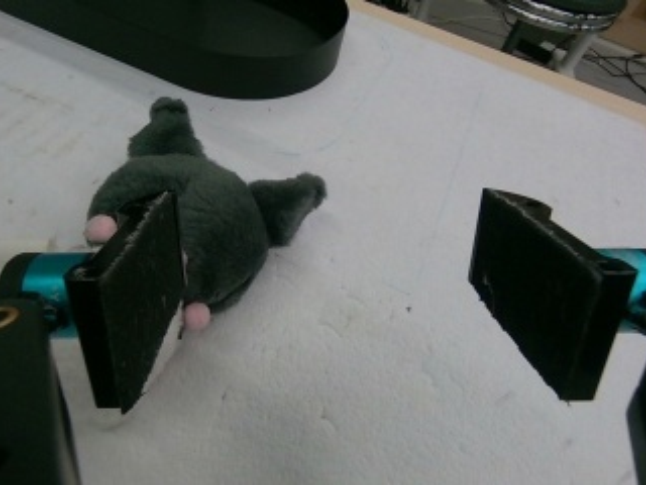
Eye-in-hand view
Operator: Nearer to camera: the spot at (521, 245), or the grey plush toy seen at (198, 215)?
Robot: The spot at (521, 245).
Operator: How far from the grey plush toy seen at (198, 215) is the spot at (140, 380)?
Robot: 75 millimetres.
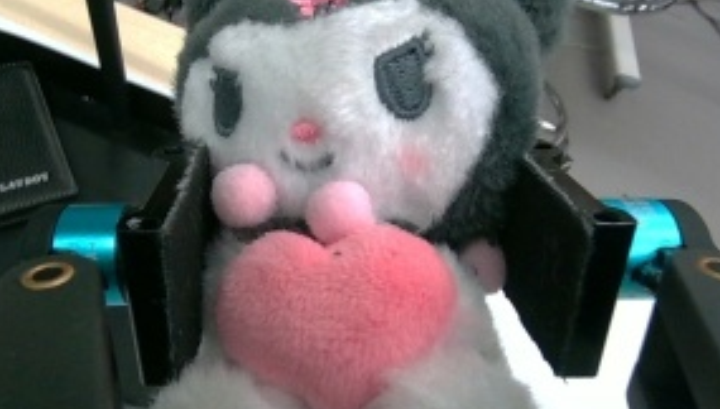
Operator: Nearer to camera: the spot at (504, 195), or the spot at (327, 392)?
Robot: The spot at (327, 392).
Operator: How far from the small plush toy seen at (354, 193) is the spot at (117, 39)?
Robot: 219 millimetres.
